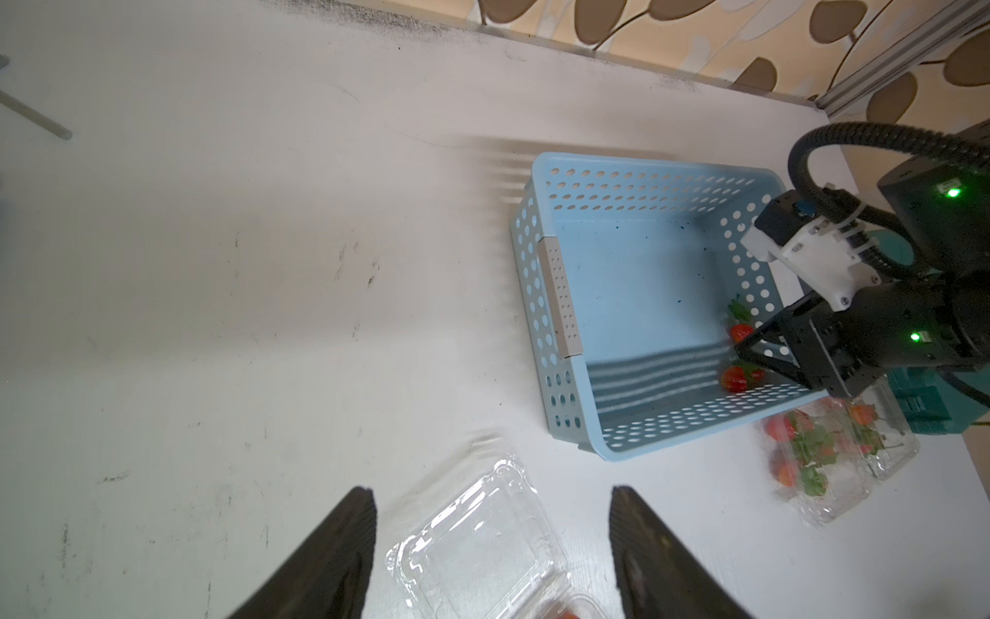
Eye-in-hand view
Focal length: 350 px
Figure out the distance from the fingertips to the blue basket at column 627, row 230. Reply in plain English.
Straight-line range from the fingertips to the blue basket: 0.343m.

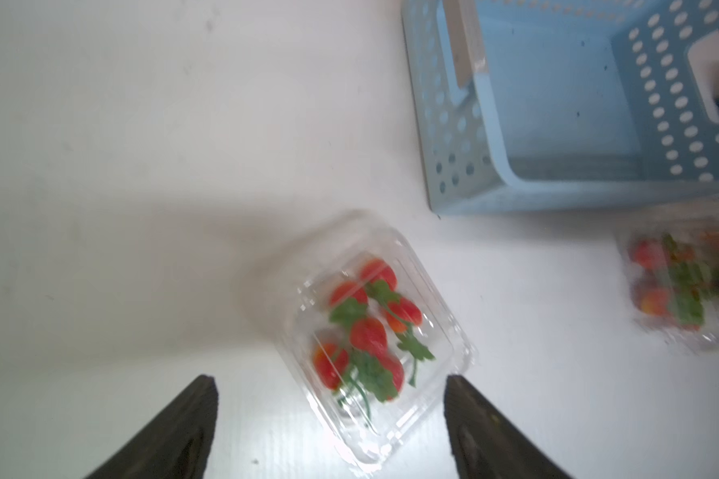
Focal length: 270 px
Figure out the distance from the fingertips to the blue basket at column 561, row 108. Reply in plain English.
Straight-line range from the fingertips to the blue basket: 0.347m.

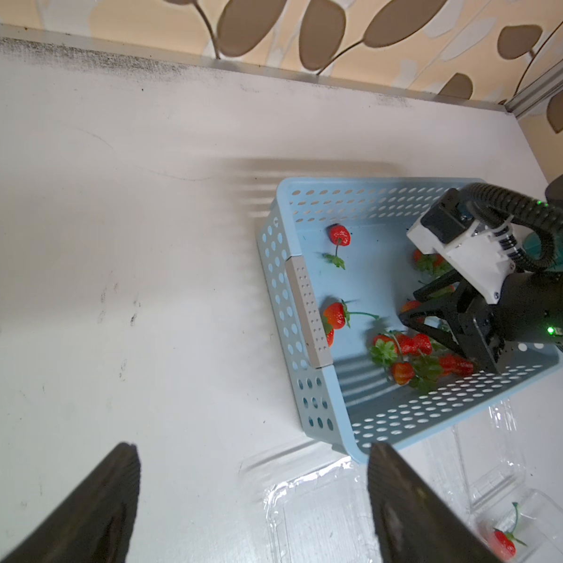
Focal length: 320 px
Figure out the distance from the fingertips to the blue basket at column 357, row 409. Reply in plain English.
Straight-line range from the fingertips to the blue basket: 0.247m.

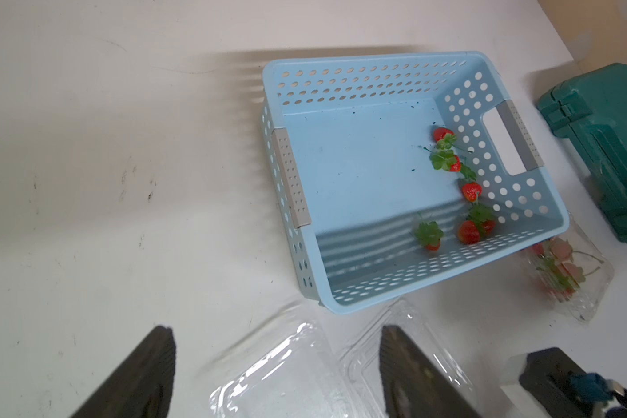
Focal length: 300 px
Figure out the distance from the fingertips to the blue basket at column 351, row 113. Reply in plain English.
Straight-line range from the fingertips to the blue basket: 0.328m.

